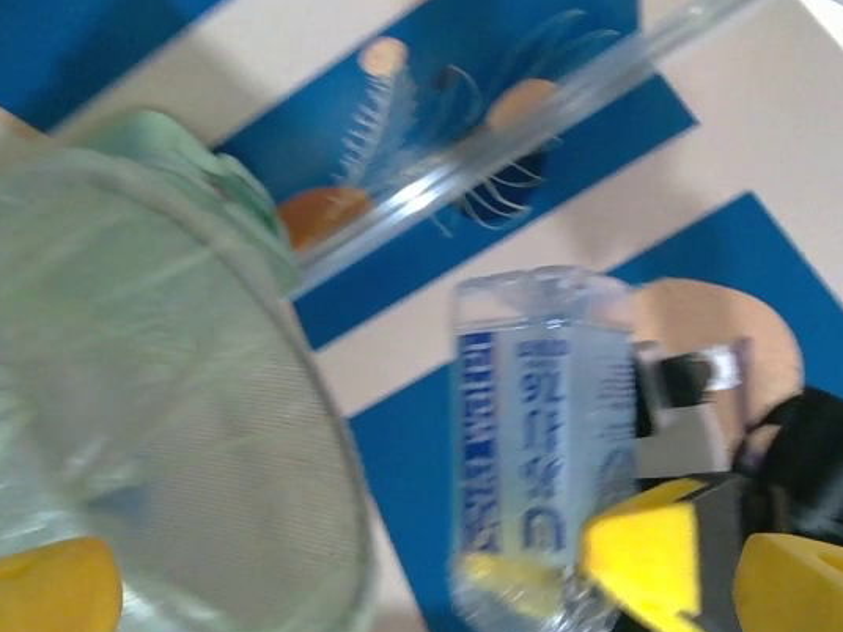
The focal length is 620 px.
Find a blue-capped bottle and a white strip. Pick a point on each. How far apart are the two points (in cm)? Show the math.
Blue-capped bottle: pixel (543, 367), depth ≈ 20.6 cm
White strip: pixel (301, 16), depth ≈ 58.5 cm
Difference in the image plane ≈ 35.1 cm
Depth difference = 58.5 - 20.6 = 37.9 cm
Total distance = √(difference in the image plane² + depth difference²) = √(35.1² + 37.9²) = 51.7 cm
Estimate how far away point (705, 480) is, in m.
0.223
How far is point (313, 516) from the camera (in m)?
0.385
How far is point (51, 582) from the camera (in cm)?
7.9
